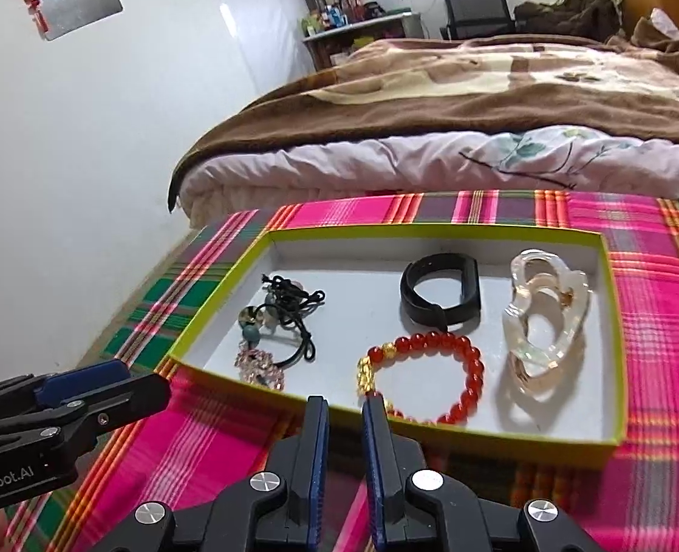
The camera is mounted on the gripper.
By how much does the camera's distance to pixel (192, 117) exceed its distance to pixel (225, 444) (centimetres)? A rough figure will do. Around 135 centimetres deeper.
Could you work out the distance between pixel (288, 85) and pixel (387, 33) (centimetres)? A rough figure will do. It comes to 163 centimetres.
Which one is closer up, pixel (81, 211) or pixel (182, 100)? Pixel (81, 211), it seems.
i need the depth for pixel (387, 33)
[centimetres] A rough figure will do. Around 214 centimetres.
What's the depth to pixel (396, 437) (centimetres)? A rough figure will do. About 9 centimetres.
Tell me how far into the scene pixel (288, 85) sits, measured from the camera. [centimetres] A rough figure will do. 103 centimetres from the camera.
